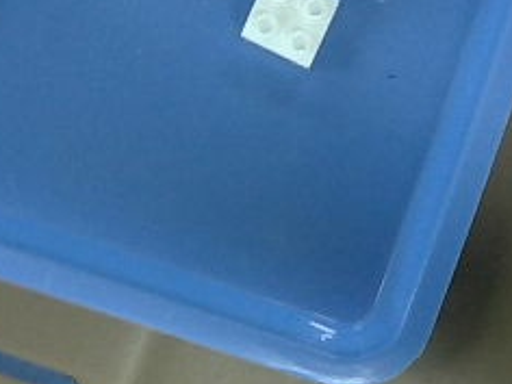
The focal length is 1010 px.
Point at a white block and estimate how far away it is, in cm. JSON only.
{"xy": [289, 16], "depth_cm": 42.8}
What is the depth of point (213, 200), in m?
0.457
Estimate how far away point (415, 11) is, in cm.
45.0
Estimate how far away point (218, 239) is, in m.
0.459
